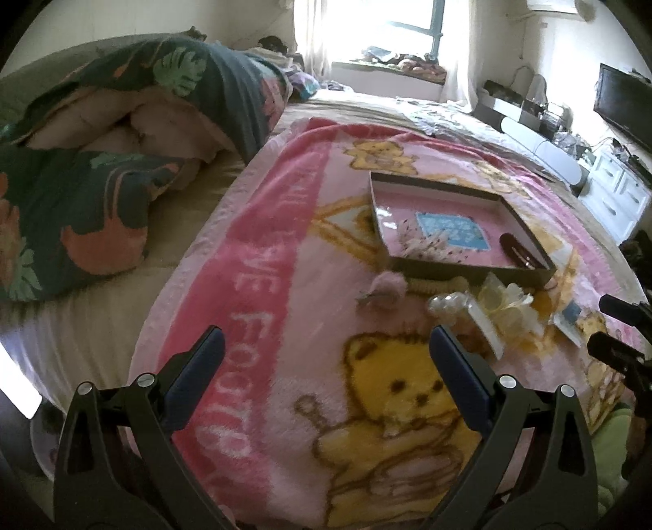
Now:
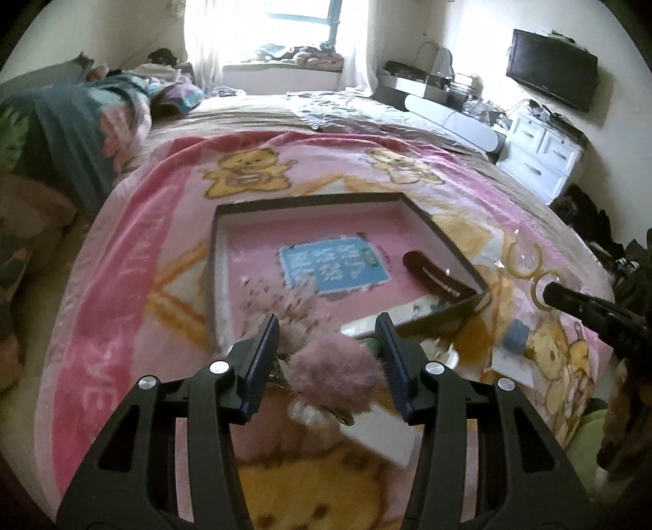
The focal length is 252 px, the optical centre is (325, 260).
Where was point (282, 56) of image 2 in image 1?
[388, 60]
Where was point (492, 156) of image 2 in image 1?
[575, 190]
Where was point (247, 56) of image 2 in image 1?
[355, 56]
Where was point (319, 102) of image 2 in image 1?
[427, 111]
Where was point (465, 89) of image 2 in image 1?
[557, 119]
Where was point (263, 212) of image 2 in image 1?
[403, 185]
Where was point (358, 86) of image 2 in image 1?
[459, 101]
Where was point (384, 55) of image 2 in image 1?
[483, 73]
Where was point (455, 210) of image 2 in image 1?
[537, 221]
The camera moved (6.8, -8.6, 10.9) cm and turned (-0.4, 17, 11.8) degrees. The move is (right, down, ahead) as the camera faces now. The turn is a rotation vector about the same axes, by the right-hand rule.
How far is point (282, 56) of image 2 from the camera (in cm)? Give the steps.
Same point in image 1: (388, 60)
Lens distortion: too large to triangulate
Depth ≈ 206.5 cm
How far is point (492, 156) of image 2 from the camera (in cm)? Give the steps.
Same point in image 1: (575, 190)
Lens distortion: too large to triangulate
Depth ≈ 140.0 cm
